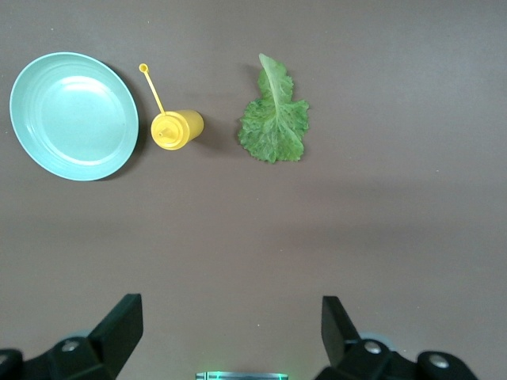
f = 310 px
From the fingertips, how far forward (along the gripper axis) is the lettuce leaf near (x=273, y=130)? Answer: 0.349 meters
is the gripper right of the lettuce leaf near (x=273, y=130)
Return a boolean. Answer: false
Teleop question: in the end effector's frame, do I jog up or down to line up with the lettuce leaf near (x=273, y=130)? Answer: up
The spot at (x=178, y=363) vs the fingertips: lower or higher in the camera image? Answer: lower
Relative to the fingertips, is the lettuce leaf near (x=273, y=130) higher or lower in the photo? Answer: higher
